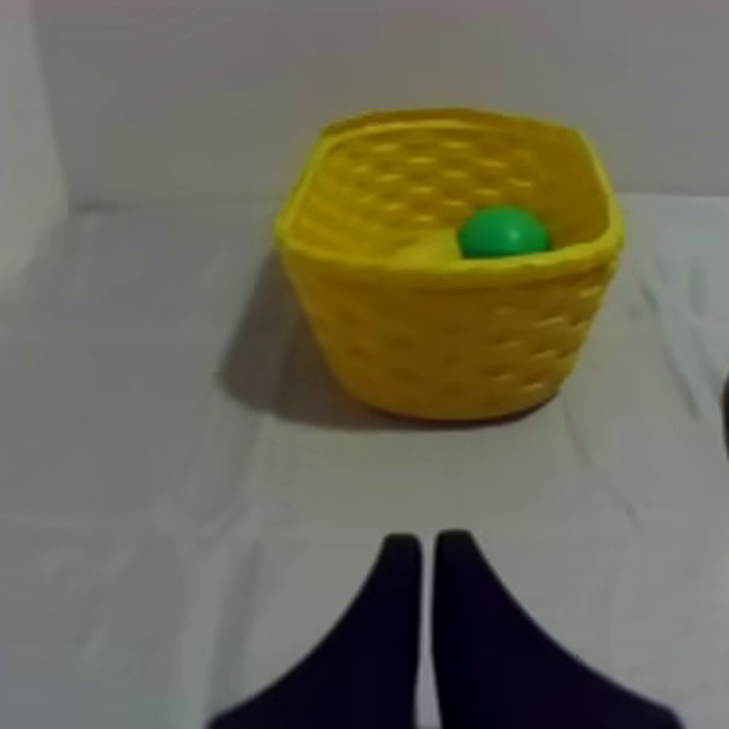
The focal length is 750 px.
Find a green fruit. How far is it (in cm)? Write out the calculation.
Pixel: (503, 233)
Edges: (458, 232), (547, 232)
Span in the image = 547 − 458 = 89 px
True span ≈ 5.9 cm
Distance = focal length × true span / span in the image = 750 × 5.9 / 89 = 49.7 cm
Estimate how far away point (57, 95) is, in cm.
60.8
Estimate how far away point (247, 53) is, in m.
0.591
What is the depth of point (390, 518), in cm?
37.2
